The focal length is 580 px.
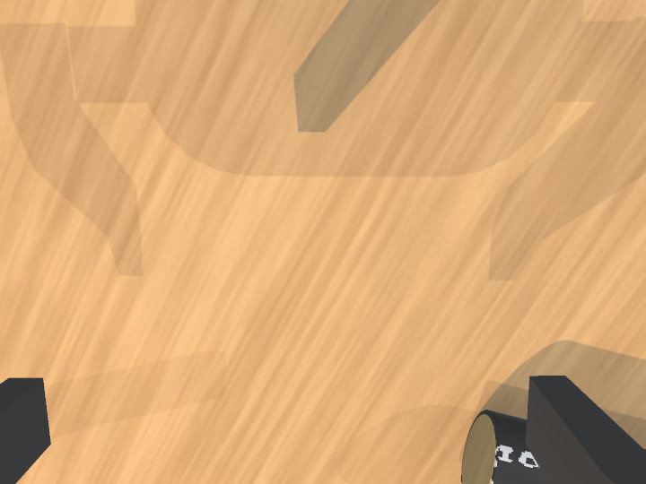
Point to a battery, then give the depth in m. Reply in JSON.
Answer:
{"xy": [499, 452], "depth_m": 0.141}

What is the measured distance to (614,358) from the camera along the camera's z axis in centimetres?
15.6

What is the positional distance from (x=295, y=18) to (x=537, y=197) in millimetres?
74

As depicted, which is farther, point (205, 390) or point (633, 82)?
point (205, 390)

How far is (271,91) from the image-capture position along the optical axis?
143mm

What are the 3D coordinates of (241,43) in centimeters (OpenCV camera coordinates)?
(-2.0, -4.8, 14.1)

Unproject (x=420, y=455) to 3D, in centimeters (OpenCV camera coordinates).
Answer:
(2.8, 6.2, 16.7)

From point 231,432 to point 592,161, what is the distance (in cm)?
12.3

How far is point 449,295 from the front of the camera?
0.15 meters

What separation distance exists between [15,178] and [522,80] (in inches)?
5.18

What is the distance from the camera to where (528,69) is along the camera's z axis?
13.9 cm

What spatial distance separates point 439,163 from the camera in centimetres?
14.5

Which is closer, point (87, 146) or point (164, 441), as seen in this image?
point (87, 146)

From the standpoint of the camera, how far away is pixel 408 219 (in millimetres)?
150

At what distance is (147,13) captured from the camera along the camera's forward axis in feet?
0.46

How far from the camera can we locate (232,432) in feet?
0.55

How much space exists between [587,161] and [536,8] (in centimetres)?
3.9
